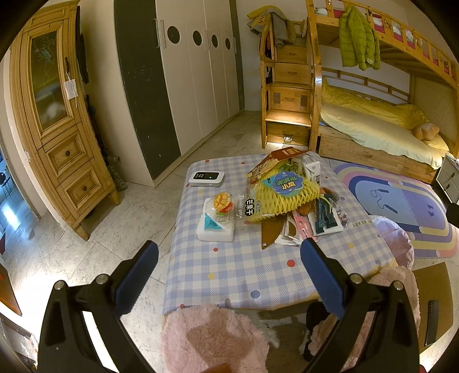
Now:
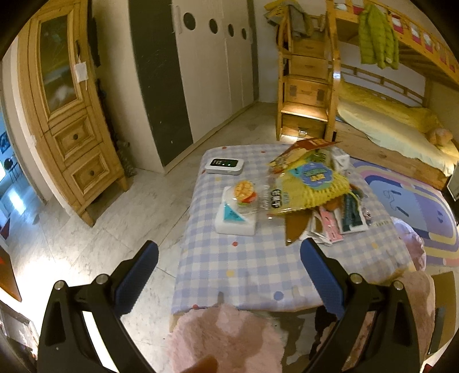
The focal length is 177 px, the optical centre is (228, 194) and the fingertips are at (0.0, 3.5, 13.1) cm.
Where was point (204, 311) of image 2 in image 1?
[189, 309]
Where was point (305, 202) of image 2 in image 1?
[277, 209]
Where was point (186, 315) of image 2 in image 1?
[173, 313]
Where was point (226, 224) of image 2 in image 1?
[206, 232]
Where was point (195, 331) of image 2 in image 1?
[180, 325]
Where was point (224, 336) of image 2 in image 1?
[204, 329]
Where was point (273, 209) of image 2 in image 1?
[247, 217]
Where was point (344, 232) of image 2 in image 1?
[318, 234]
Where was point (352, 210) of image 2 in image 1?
[324, 213]
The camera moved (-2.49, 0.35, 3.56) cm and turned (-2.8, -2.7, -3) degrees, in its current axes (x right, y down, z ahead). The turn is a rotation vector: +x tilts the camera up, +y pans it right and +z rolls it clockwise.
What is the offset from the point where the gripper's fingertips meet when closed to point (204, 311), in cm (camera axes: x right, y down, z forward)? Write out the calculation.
In image 1: (189, 309)
Lens distortion: too large to triangulate
Depth ≈ 18.5 cm
Right of the camera ≈ -3.0 cm
Down from the camera ≈ 14.7 cm
From the fingertips = (right, down, depth) - fingertips = (-3.0, 14.7, 18.5) - (0.0, 3.5, 13.1) = (-3.0, 11.2, 5.4) cm
Is that point where the fingertips would close? no
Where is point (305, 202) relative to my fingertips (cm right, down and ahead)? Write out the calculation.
In image 1: (277, 209)
Lens distortion: too large to triangulate
Depth ≈ 26.2 cm
Right of the camera ≈ 12.1 cm
Down from the camera ≈ 1.3 cm
From the fingertips = (right, down, depth) - fingertips = (12.1, 1.3, 26.2) - (0.0, 3.5, 13.1) = (12.1, -2.2, 13.1) cm
Is that point where the fingertips would close? no
